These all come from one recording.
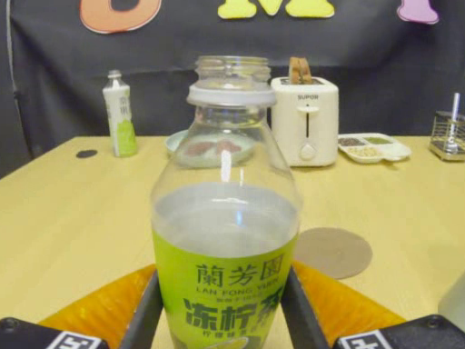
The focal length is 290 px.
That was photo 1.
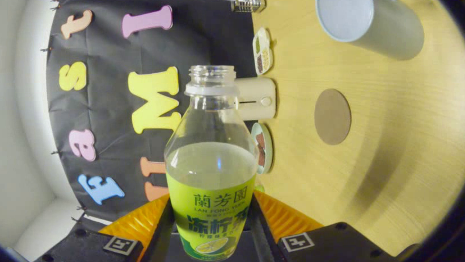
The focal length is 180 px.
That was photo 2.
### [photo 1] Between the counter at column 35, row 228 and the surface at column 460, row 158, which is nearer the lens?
The counter at column 35, row 228.

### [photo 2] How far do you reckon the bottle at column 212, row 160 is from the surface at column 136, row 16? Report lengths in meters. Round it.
Approximately 0.98 meters.

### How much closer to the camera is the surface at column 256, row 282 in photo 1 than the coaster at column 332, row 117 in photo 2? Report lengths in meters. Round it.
0.20 meters.

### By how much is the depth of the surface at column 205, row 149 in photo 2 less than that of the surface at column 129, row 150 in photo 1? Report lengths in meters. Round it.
0.53 meters.

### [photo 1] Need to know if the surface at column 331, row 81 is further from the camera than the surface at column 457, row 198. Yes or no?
Yes.

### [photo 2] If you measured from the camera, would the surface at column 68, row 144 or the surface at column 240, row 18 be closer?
The surface at column 240, row 18.

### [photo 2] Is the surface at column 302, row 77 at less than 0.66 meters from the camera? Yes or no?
Yes.

